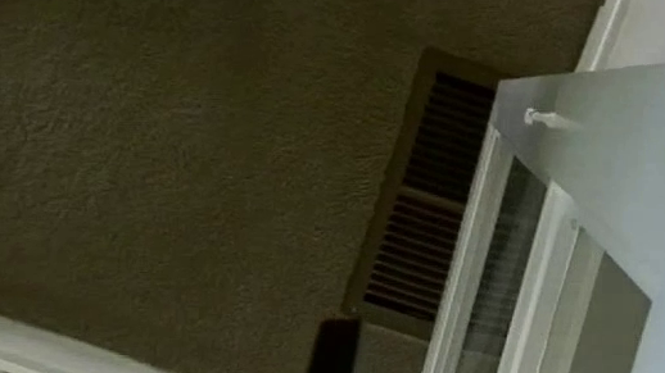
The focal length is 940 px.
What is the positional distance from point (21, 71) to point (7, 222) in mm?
184

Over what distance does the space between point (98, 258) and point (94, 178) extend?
9.8 centimetres

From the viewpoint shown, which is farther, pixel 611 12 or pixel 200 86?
pixel 200 86

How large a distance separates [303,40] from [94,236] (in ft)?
1.148

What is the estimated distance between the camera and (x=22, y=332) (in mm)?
1188

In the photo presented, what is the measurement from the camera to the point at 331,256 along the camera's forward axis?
1161mm

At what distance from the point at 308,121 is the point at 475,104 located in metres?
0.201

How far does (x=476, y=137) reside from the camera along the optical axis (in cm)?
112.8

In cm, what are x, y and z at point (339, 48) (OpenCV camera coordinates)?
(1.0, -16.4, 113.2)

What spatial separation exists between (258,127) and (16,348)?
1.263 feet

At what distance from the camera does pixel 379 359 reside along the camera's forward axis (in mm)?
1170

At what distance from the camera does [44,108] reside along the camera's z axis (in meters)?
1.176

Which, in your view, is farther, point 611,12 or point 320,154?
point 320,154

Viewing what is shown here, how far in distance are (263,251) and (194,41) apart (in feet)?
0.865

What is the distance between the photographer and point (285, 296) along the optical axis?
1.172 m

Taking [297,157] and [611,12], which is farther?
[297,157]

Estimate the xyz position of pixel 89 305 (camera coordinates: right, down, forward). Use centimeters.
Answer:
(-29.6, 14.8, 119.9)

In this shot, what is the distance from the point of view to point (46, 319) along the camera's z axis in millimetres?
1206

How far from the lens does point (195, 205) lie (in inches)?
46.08

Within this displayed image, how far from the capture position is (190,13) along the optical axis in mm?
1145

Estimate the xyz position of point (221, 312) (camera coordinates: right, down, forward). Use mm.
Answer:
(-135, 156, 1182)
